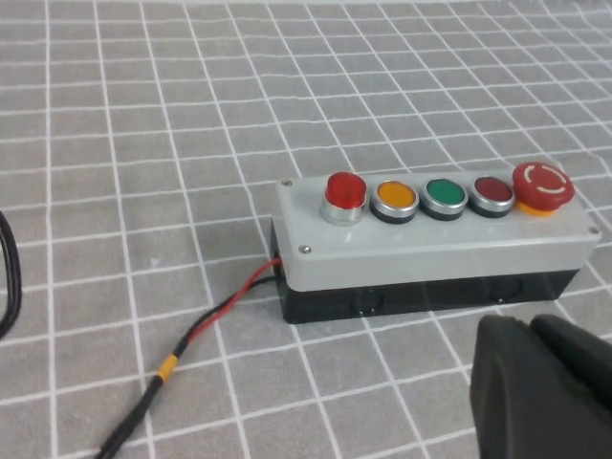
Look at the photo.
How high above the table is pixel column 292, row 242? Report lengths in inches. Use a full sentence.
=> Relative to the table, the height of pixel column 292, row 242 is 2.6 inches.
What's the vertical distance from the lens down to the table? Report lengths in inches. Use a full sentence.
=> The lens's height over the table is 12.1 inches.
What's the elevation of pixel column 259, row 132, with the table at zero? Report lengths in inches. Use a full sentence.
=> Measured up from the table, pixel column 259, row 132 is at 0.0 inches.
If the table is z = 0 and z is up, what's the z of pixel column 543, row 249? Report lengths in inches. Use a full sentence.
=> Relative to the table, the height of pixel column 543, row 249 is 2.3 inches.
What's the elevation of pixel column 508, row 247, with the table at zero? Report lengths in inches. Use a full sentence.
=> Measured up from the table, pixel column 508, row 247 is at 2.4 inches.
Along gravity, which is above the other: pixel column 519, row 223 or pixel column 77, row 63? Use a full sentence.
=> The one that's higher is pixel column 519, row 223.
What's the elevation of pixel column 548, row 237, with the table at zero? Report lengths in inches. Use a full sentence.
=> Pixel column 548, row 237 is 2.5 inches above the table.
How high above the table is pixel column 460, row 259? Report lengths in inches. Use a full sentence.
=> Pixel column 460, row 259 is 2.2 inches above the table.
